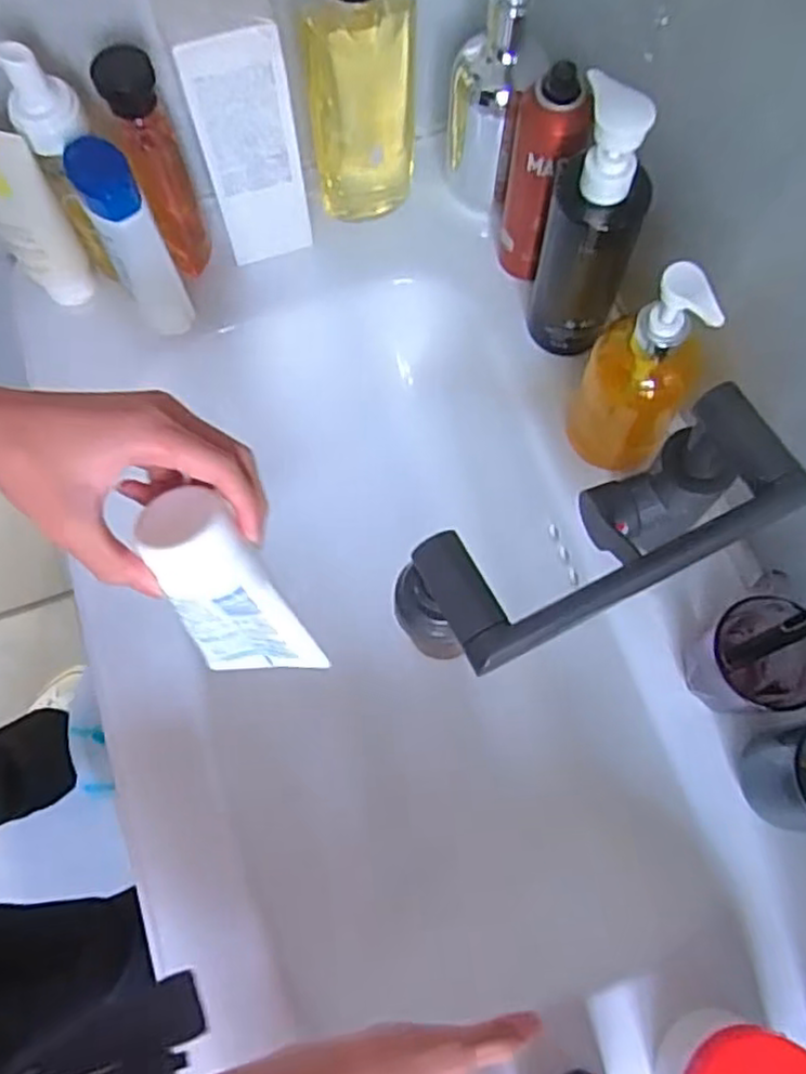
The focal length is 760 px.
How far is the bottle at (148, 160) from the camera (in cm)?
56.8
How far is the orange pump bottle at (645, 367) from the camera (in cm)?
49.4
